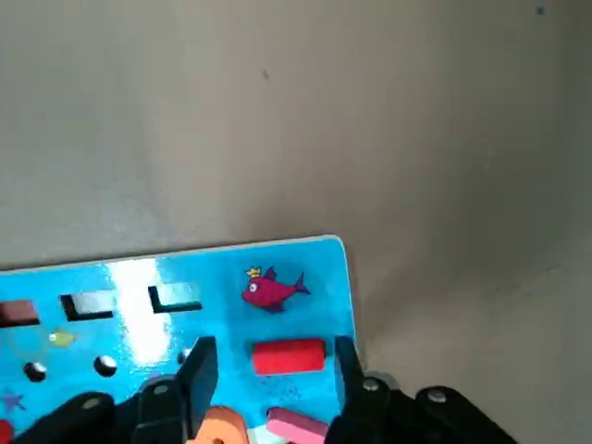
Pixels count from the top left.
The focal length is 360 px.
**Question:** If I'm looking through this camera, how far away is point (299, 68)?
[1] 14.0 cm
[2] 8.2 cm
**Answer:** 1

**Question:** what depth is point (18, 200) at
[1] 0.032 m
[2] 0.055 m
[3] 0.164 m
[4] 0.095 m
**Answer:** 3

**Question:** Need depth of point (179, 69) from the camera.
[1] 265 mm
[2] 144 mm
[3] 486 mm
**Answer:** 2

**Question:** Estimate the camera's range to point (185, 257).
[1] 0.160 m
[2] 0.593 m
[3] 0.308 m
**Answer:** 1

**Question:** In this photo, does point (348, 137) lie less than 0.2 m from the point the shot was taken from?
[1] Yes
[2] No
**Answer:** 1

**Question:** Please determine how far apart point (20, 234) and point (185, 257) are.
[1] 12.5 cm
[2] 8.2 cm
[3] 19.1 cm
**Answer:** 2

